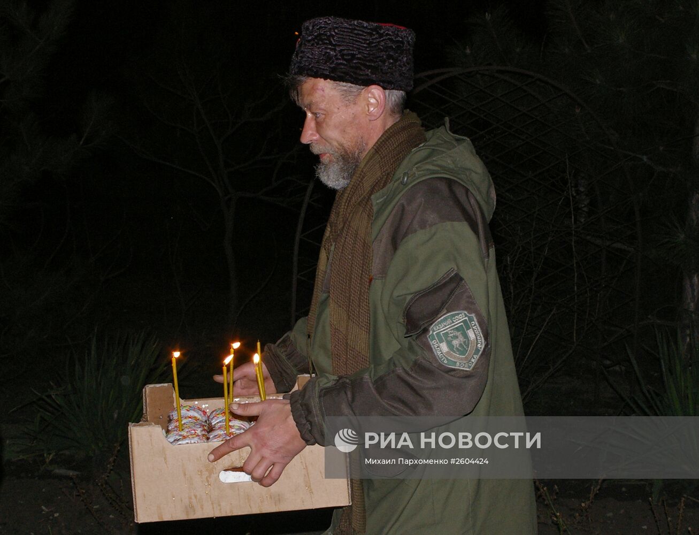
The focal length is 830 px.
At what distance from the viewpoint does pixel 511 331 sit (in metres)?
5.97

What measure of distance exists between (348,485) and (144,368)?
3975 mm

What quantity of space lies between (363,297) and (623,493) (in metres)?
3.54

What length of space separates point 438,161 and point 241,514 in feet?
3.09

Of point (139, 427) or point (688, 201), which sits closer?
point (139, 427)

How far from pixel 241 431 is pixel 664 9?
443cm

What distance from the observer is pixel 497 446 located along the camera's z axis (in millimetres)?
2041

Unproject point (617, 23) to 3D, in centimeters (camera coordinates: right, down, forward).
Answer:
(171, -155, 529)

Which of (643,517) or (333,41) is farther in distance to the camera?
(643,517)

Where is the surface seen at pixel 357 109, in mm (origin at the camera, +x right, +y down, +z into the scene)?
(21, -420, 2221)

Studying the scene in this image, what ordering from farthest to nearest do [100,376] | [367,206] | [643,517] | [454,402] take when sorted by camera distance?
[100,376] → [643,517] → [367,206] → [454,402]

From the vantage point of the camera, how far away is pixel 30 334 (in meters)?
6.54

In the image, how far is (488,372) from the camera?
1938mm

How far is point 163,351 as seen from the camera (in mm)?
8586

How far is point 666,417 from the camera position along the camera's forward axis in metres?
5.00

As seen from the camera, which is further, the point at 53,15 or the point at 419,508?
the point at 53,15

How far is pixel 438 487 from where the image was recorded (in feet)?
6.63

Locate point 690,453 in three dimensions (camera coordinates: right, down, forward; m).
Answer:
(1.96, 1.07, 4.78)

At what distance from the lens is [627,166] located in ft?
20.4

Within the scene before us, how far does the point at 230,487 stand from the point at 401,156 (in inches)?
36.5

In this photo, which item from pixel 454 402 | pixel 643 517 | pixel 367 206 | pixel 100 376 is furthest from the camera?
pixel 100 376

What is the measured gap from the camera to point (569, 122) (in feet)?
20.3

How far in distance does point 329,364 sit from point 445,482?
46 centimetres
